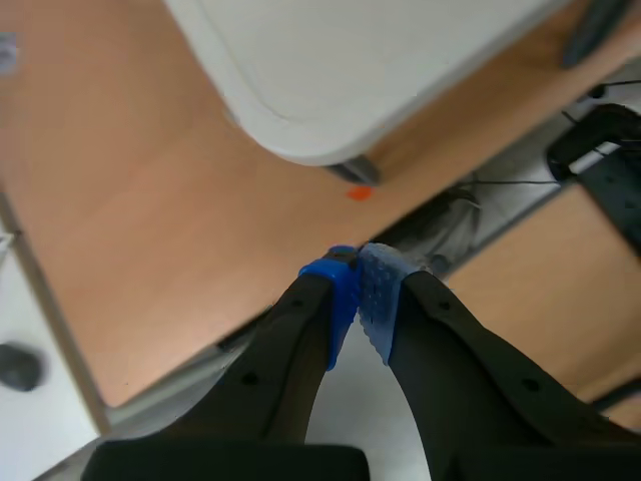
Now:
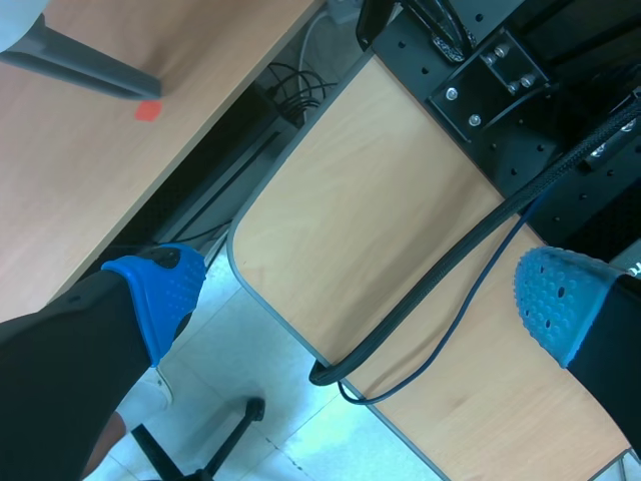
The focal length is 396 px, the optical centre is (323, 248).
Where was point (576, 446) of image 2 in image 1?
out of view
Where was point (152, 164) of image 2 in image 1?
[352, 236]
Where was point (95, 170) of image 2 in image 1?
[304, 231]
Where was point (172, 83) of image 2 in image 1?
[389, 175]
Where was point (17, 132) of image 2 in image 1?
[254, 190]
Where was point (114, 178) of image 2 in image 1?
[317, 240]
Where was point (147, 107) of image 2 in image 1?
[359, 190]
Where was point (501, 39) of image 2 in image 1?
out of view
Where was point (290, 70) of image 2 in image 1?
hidden
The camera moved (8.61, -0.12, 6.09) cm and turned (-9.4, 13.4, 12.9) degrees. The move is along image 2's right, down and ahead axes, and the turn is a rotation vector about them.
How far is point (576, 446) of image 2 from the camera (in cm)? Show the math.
Same point in image 1: out of view, so can't triangulate
Depth ≈ 42.4 cm
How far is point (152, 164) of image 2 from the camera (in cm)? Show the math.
Same point in image 1: (352, 236)
Lens distortion: small
Corrected for the turn = (352, 236) rotated by (9.4, -13.4, -12.9) degrees = (248, 174)
Shift in x = 248 - 152 = 96 px
Pixels from centre = 248 - 323 = -75 px
Depth = (focal length × move right - pixels from centre × move ahead) / shift = (396 × 8.61 - (-75) × 6.09) / 96 = (3409.56 - (-456.75)) / 96 = 3866.31 / 96 = 40.3 cm
